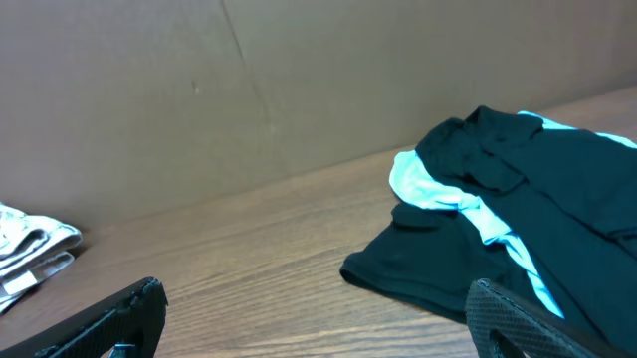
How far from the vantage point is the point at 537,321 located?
2.63 inches

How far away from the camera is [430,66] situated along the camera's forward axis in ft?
1.796

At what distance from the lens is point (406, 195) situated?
0.440 meters

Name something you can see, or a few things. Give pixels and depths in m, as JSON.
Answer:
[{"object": "black garment", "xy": [468, 253], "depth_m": 0.317}, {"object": "light blue T-shirt", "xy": [438, 189], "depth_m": 0.417}]

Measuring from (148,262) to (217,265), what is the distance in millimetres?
151

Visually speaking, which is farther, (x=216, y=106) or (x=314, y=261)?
(x=216, y=106)

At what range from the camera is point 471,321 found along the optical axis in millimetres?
94

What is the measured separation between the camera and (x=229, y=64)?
545 mm

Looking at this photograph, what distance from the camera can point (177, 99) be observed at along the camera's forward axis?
576 millimetres

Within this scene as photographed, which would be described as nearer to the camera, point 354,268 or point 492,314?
point 492,314

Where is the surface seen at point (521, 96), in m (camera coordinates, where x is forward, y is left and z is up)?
(0.572, -0.367, 0.144)

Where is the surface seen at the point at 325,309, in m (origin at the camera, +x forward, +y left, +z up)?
(0.328, -0.010, -0.135)

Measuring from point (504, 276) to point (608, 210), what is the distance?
0.113m

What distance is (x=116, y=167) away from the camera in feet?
2.125

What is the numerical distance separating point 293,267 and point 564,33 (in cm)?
57.0

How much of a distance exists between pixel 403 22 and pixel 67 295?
2.279 feet

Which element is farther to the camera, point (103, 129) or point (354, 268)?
point (103, 129)

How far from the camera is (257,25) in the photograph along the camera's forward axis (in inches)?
20.27
